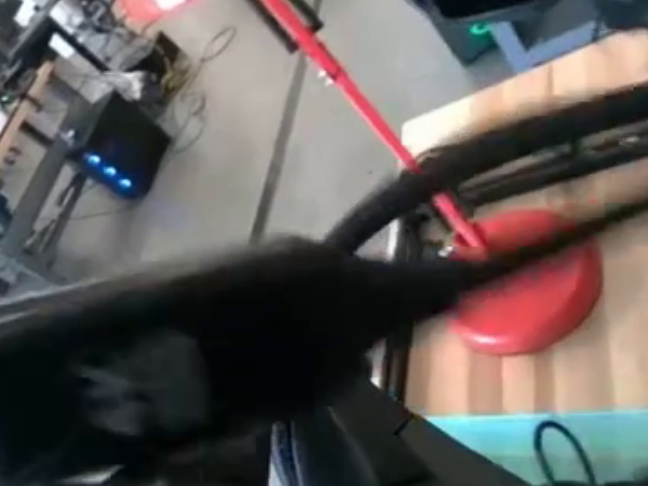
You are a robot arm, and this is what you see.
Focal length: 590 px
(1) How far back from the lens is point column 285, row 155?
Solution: 2.9 meters.
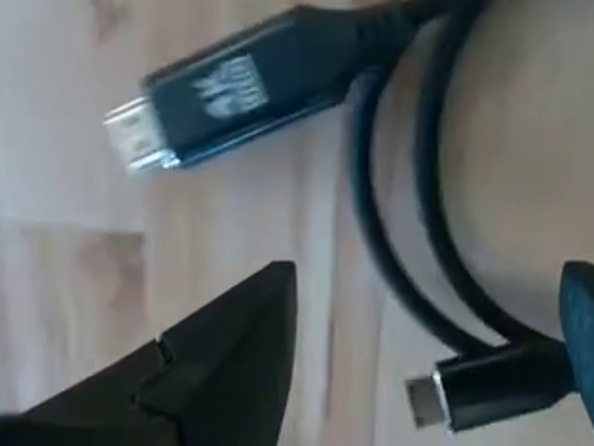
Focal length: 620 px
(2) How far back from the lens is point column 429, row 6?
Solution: 0.1 meters.
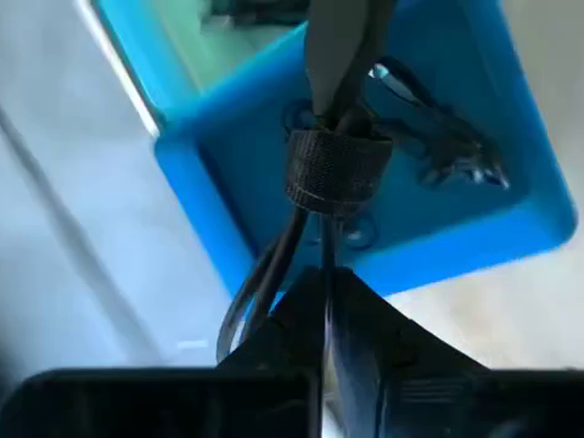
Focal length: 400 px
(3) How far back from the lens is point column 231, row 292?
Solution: 0.3 meters.
